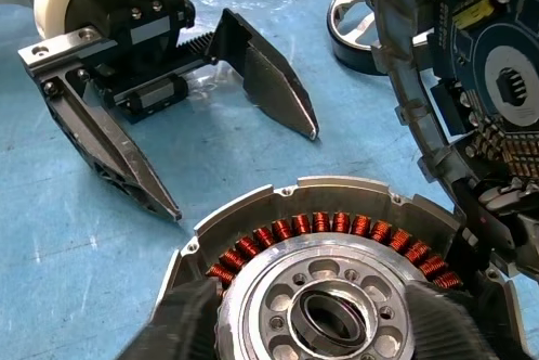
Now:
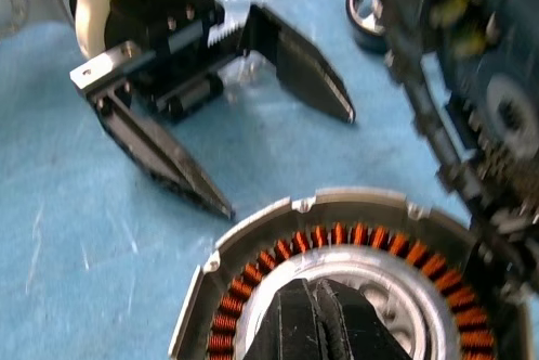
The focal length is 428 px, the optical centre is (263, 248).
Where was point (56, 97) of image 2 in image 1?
[16, 82]
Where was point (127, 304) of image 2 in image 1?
[80, 302]
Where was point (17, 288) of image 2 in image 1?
out of view
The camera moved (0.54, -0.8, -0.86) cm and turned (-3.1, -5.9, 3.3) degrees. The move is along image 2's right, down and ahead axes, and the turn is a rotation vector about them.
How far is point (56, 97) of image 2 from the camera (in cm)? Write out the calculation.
Match in image 1: (16, 82)
Lens distortion: small
Corrected for the turn = (16, 82) rotated by (3.1, 5.9, -3.3) degrees = (58, 77)
Parallax in y = 77 − 97 = -20 px
Pixels from centre = 77 − 248 = -171 px
Depth = (focal length × move down − pixels from centre × move ahead) ÷ parallax = (428 × (-0.8) − (-171) × (-0.86)) ÷ (-20) = (-342.4 − 147.06) ÷ (-20) = -489.46 ÷ (-20) = 24.5 cm
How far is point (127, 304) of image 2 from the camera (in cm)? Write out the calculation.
Match in image 1: (80, 302)
Lens distortion: small
Corrected for the turn = (80, 302) rotated by (3.1, 5.9, -3.3) degrees = (134, 286)
Parallax in y = 286 − 304 = -18 px
Pixels from centre = 286 − 248 = 38 px
Depth = (focal length × move down − pixels from centre × move ahead) ÷ parallax = (428 × (-0.8) − 38 × (-0.86)) ÷ (-18) = (-342.4 − (-32.68)) ÷ (-18) = -309.72 ÷ (-18) = 17.2 cm
